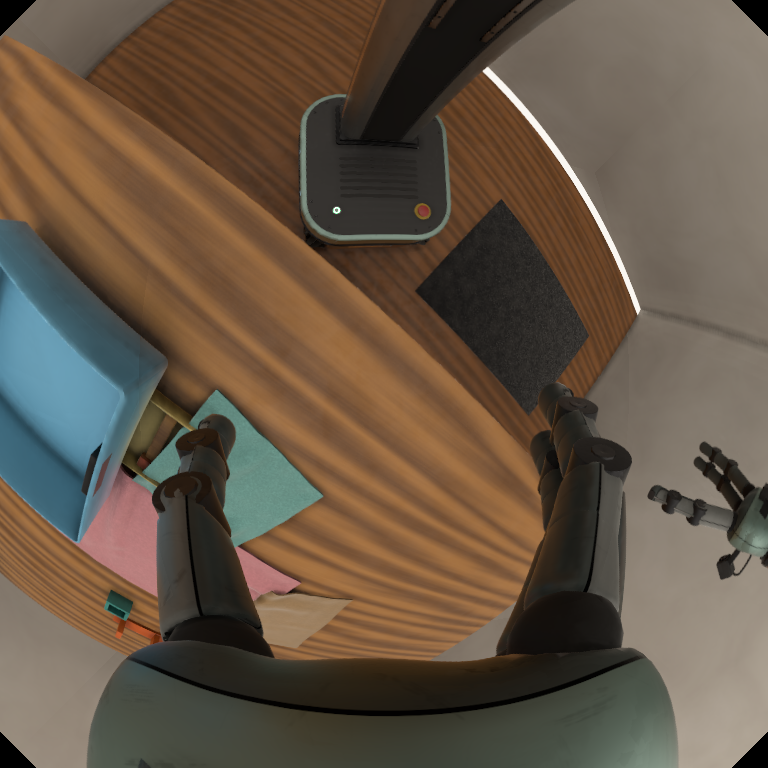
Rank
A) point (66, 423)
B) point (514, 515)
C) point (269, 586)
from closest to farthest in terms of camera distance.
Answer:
point (66, 423) → point (269, 586) → point (514, 515)

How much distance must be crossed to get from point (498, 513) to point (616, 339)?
1.567 meters

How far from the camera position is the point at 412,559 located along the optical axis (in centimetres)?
49.3

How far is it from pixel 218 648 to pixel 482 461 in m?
0.465

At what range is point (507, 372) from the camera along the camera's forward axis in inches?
51.41

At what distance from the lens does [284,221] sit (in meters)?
0.901

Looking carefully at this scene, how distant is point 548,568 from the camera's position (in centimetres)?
4.1

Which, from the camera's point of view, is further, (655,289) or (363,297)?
(655,289)

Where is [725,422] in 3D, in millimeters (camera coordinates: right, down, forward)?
(1478, 167, 755)

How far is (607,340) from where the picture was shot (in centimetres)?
143.6

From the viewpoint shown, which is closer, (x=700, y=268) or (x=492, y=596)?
(x=492, y=596)

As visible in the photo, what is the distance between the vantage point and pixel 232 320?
30.2 centimetres

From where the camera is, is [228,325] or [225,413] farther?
[225,413]

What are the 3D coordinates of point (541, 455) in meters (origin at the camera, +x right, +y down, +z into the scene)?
(0.065, 0.029, 0.115)

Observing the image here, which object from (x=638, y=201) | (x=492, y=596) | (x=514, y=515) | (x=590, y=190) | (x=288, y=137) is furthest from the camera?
(x=590, y=190)

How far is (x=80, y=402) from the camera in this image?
24.5 cm

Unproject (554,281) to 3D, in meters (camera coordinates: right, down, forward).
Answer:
(0.775, -0.466, 1.222)

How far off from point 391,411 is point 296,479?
15.0 centimetres

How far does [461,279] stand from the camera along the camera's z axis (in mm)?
1116

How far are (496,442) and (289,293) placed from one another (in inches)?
13.98

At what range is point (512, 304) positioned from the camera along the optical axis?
1.204m

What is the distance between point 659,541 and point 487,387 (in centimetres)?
103.1

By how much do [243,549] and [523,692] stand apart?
1.616 feet
